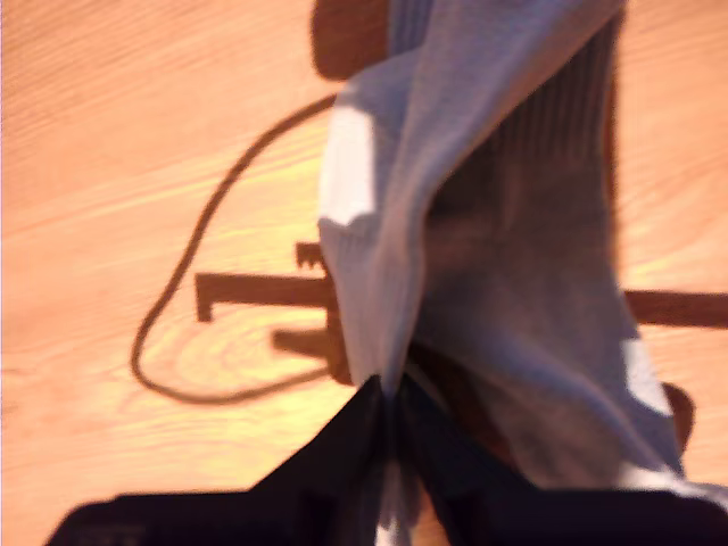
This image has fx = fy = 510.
**Question:** Out of the white ribbed sock located at (501, 228) and the point at (408, 259), which is closer in?
**Answer:** the point at (408, 259)

**Question:** Let me know the depth of the point at (121, 206).
**Answer:** about 0.201 m

**Question:** From this vantage point, how far off is the point at (193, 21)?
**Answer:** about 0.182 m

**Question:** In this picture, how far from the camera is the point at (217, 261)?
**Answer:** about 0.195 m

**Question:** please estimate depth for the point at (611, 84)
**Answer:** about 0.157 m

**Question:** Camera-to-point at (703, 68) range?
**Answer:** about 0.152 m

**Question:** How far off is the point at (510, 106) from whoever took this picture?
**Answer:** about 0.155 m

**Question:** Length of the straight line joining the point at (121, 206) and the white ribbed sock located at (501, 228)?
**Answer:** about 0.144 m

